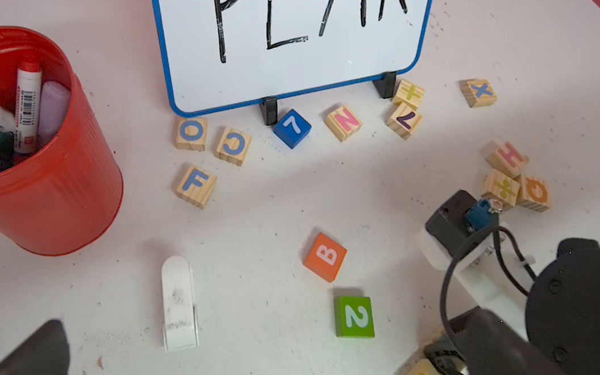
the spot at 89,330 / the spot at 562,115 distance (centimetres) = 58.2
the spot at 189,152 z distance from camera (centimetres) = 38.4
the spot at 399,5 depth from viewpoint (centimetres) = 40.9
